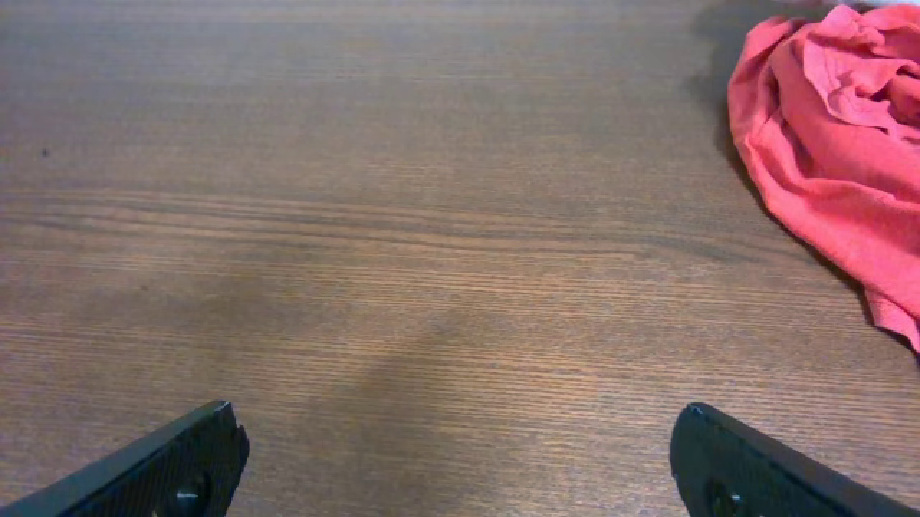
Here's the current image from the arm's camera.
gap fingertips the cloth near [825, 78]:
31 cm
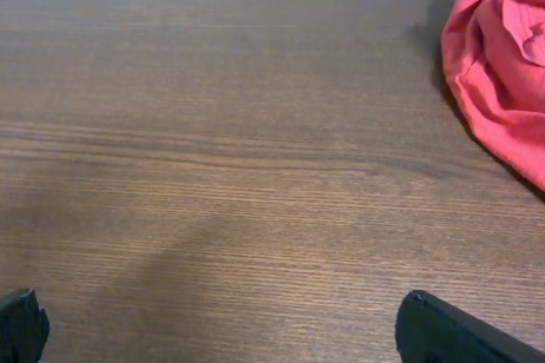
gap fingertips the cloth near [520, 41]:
30 cm
